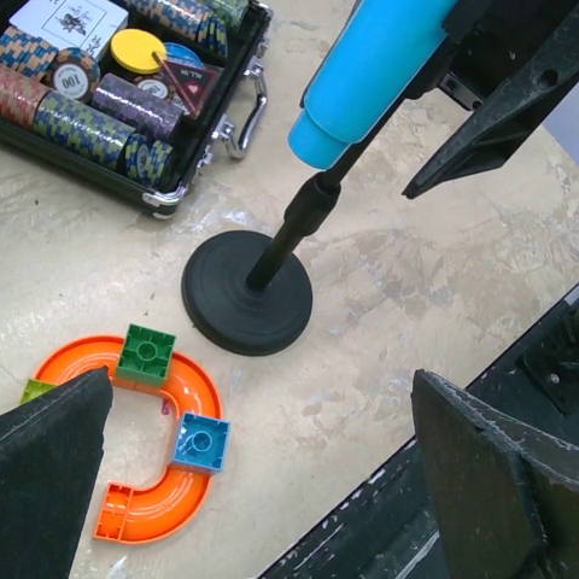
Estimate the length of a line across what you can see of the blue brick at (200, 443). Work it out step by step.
True size ≈ 3.2 cm
Edges: (176, 438), (225, 449)
Apparent size = √((225 - 176)² + (449 - 438)²) = 50 px
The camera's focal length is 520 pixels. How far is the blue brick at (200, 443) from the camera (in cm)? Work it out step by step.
Distance = focal length · true size / apparent size = 520 · 3.2 / 50 = 33.3 cm
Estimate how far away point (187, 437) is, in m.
0.335
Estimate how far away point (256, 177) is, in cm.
49.1
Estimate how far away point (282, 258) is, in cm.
37.1
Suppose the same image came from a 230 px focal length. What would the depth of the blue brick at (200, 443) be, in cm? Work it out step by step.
Distance = focal length · true size / apparent size = 230 · 3.2 / 50 = 14.7 cm
